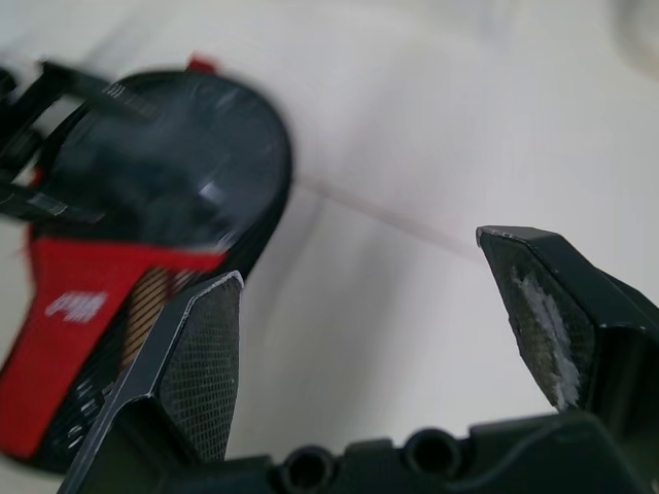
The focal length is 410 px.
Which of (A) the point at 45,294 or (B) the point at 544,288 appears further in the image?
(A) the point at 45,294

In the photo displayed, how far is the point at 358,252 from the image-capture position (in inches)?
11.11

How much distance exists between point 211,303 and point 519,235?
65mm

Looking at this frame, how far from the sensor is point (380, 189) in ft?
1.01

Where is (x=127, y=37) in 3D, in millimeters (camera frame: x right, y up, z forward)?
(-168, 179, 344)

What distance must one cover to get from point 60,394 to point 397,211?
9.41 inches

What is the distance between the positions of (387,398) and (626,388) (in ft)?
0.62

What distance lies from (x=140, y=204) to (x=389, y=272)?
0.17 m

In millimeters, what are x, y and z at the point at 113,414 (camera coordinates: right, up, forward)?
(-31, -24, 58)

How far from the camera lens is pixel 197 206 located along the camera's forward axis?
0.27 metres

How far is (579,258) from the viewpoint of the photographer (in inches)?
2.75

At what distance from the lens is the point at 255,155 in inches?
11.58

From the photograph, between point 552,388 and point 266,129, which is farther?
point 266,129

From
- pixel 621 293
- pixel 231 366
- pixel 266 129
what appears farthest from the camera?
pixel 266 129

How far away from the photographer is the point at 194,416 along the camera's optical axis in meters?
0.07

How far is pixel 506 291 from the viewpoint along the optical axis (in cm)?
9.0

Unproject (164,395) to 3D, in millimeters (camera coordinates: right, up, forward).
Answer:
(-25, -23, 62)

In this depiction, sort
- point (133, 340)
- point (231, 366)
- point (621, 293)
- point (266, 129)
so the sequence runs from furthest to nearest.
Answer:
point (266, 129) → point (133, 340) → point (231, 366) → point (621, 293)

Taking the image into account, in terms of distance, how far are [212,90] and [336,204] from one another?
133mm

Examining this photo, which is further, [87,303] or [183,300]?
[87,303]

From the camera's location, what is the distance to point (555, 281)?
6.8cm

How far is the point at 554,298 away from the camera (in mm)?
69

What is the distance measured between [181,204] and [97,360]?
4.17 inches
